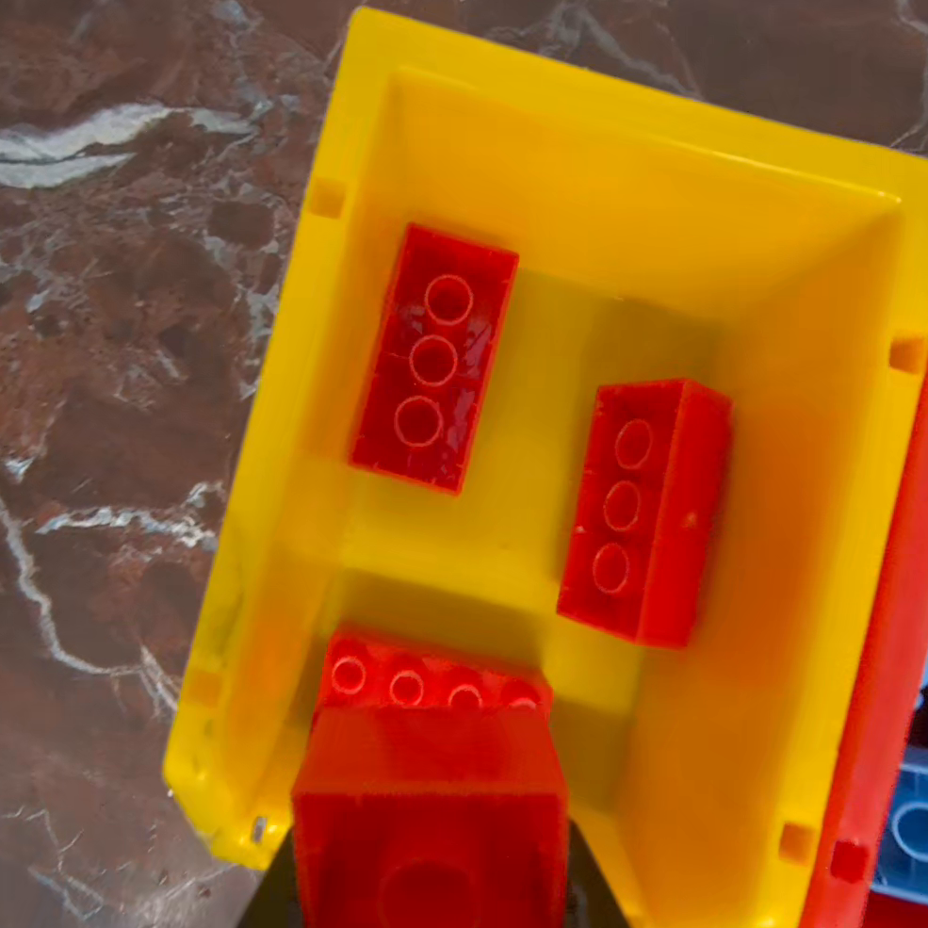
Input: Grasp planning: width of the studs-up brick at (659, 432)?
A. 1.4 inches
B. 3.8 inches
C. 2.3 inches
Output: A
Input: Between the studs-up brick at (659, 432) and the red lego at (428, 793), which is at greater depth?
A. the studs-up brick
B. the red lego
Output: A
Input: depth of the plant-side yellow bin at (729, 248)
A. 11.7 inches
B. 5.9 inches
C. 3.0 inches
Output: B
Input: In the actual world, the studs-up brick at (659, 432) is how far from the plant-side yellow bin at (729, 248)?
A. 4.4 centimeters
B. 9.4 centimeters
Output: A
